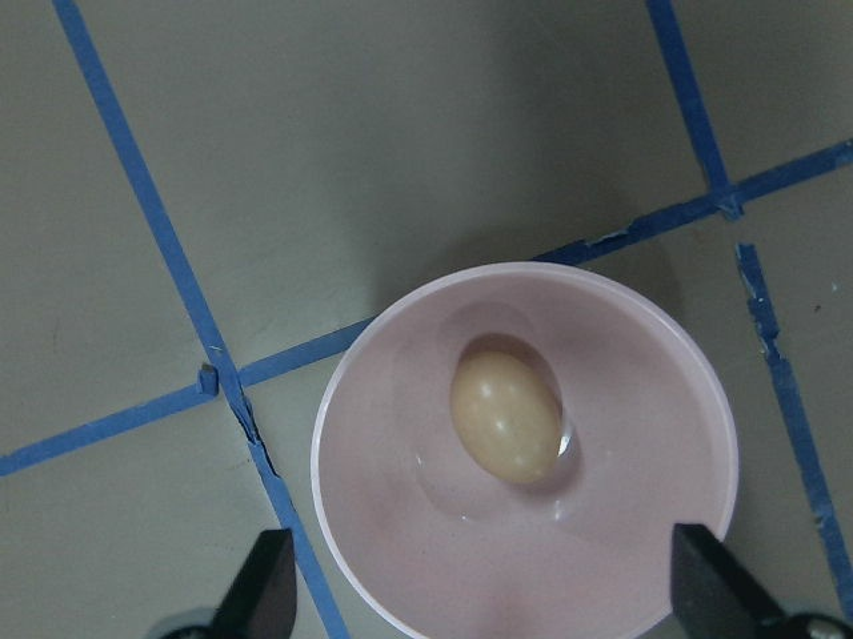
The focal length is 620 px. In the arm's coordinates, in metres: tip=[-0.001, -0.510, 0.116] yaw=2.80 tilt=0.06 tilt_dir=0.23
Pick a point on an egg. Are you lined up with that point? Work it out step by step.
Egg: at (504, 412)
Spot straight below the gripper: (472, 432)
Gap right in the image ≈ 0.013 m
Gap up in the image ≈ 0.009 m
Image right, in the arm's axes = (cos(yaw), sin(yaw)) = (cos(2.80), sin(2.80)) = (-0.942, 0.335)
Image up, in the arm's axes = (-sin(yaw), cos(yaw)) = (-0.335, -0.942)
Move = gap right · image right + gap up · image up = 0.013 · (-0.942, 0.335) + 0.009 · (-0.335, -0.942) = (-0.015, -0.004) m
Goal = tip + move = (-0.001, -0.510) + (-0.015, -0.004) = (-0.016, -0.514) m
Length of the move = √((-0.015)² + (-0.004)²) = 0.016 m
Lined up (within 0.02 m)? 0.016 < 0.02, so yes
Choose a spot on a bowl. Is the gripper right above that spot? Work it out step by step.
Bowl: at (457, 553)
Spot straight below the gripper: (472, 432)
Gap right in the image ≈ -0.006 m
Gap up in the image ≈ -0.057 m
Image right, in the arm's axes = (cos(yaw), sin(yaw)) = (cos(2.80), sin(2.80)) = (-0.942, 0.335)
Image up, in the arm's axes = (-sin(yaw), cos(yaw)) = (-0.335, -0.942)
Move = gap right · image right + gap up · image up = -0.006 · (-0.942, 0.335) + (-0.057) · (-0.335, -0.942) = (0.025, 0.052) m
Goal = tip + move = (-0.001, -0.510) + (0.025, 0.052) = (0.024, -0.458) m
Length of the move = √(0.025² + 0.052²) = 0.058 m
Lined up (within 0.02 m)? 0.058 ≥ 0.02, so no
